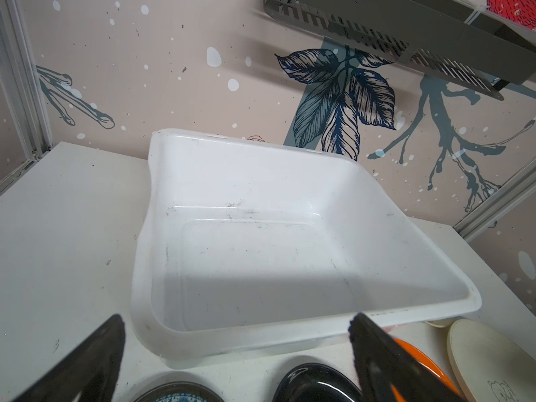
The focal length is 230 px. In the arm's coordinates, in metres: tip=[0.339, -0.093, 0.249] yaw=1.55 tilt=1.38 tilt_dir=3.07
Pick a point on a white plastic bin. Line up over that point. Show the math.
White plastic bin: pixel (279, 245)
Going straight down, the gripper lands: below the picture
Offset right in the picture ≈ 0.157 m
Offset up in the picture ≈ 0.259 m
Picture right, in the arm's axes = (cos(yaw), sin(yaw)) = (cos(1.55), sin(1.55)) = (0.021, 1.000)
Picture up, in the arm's axes = (-sin(yaw), cos(yaw)) = (-1.000, 0.021)
Move = offset right × picture right + offset up × picture up = 0.157 × (0.021, 1.000) + 0.259 × (-1.000, 0.021) = (-0.256, 0.162) m
Goal = tip + move = (0.339, -0.093) + (-0.256, 0.162) = (0.083, 0.069) m
Length of the move = √((-0.256)² + 0.162²) = 0.303 m
Already lined up (within 0.02 m)? 0.303 ≥ 0.02, so no
